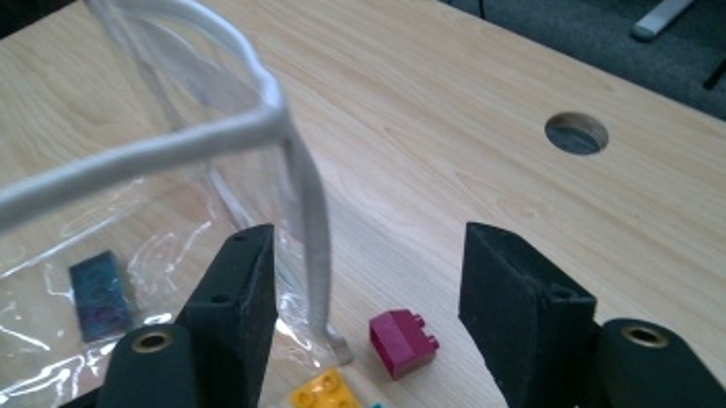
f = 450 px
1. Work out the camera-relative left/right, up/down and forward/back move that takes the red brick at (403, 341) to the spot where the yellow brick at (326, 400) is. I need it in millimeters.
43 millimetres left, 32 millimetres down and 5 millimetres back.
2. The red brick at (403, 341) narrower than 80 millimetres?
Yes.
